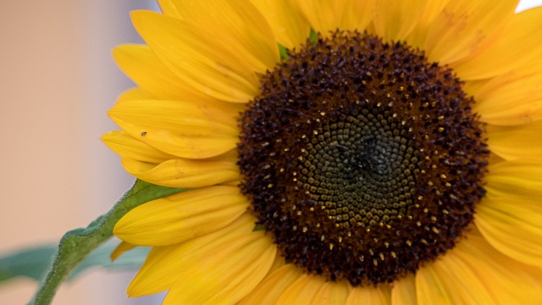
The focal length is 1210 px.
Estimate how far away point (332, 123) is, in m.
0.349
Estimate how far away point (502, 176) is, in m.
0.337
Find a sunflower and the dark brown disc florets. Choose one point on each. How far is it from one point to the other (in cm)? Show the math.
Sunflower: pixel (361, 160), depth ~ 34.7 cm
Dark brown disc florets: pixel (362, 158), depth ~ 34.7 cm
Gap in the image plane ~ 0.1 cm
Depth gap = 34.7 - 34.7 = 0.0 cm
Straight-line distance = sqrt(gap in the image plane**2 + depth gap**2) = sqrt(0.1**2 + 0.0**2) = 0.1 cm
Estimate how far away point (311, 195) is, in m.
0.348
